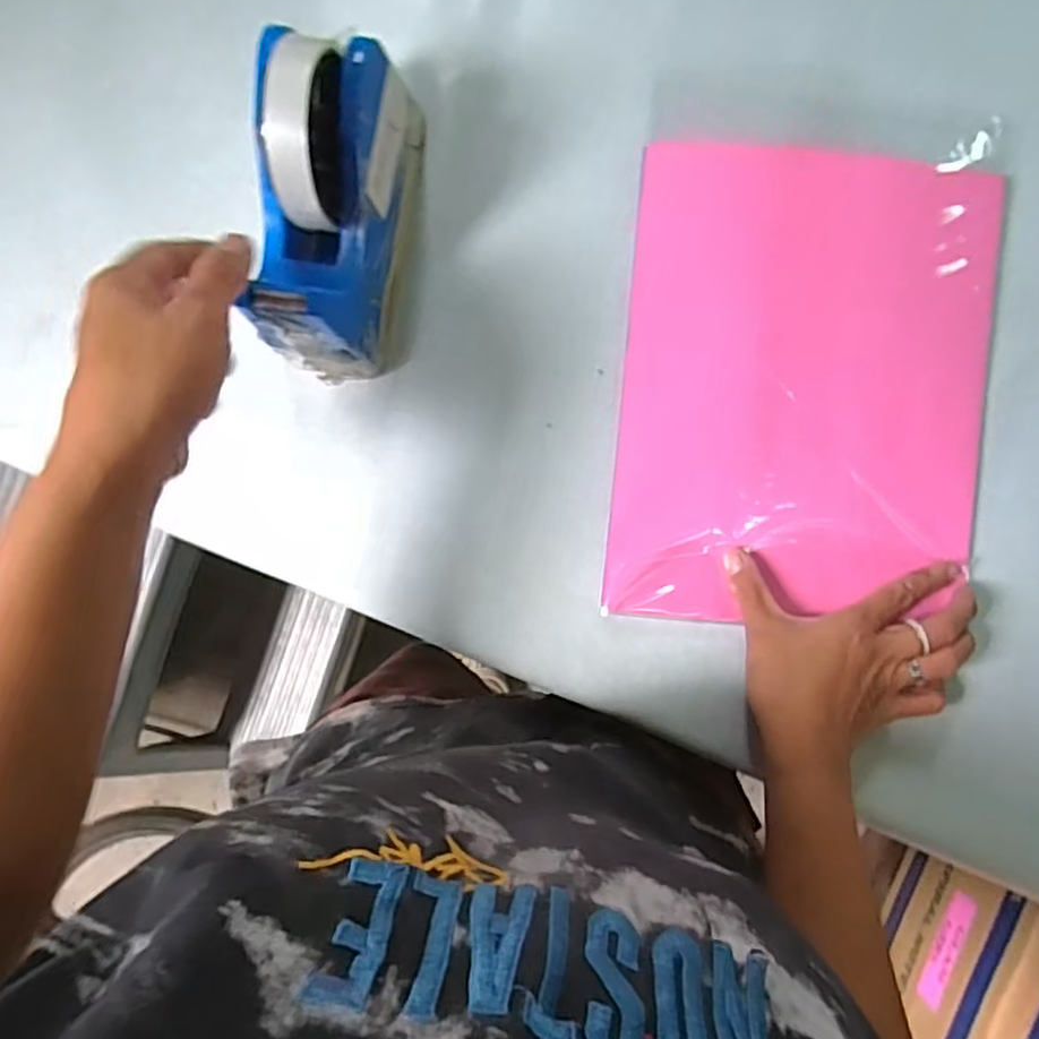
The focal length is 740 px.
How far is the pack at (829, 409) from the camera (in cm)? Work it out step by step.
Edge pixels: (802, 148), (805, 612)
Real size ≈ 27.6 cm
Size in pixels = √((805 − 802)² + (612 − 148)²) = 464 px
Depth = focal length × real size ÷ size in pixels = 740 × 27.6 ÷ 464 = 44.0 cm
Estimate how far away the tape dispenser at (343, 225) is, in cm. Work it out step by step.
Edge pixels: (354, 35), (329, 382)
Real size ≈ 18.3 cm
Size in pixels = √((354 − 329)² + (382 − 35)²) = 348 px
Depth = focal length × real size ÷ size in pixels = 740 × 18.3 ÷ 348 = 38.9 cm
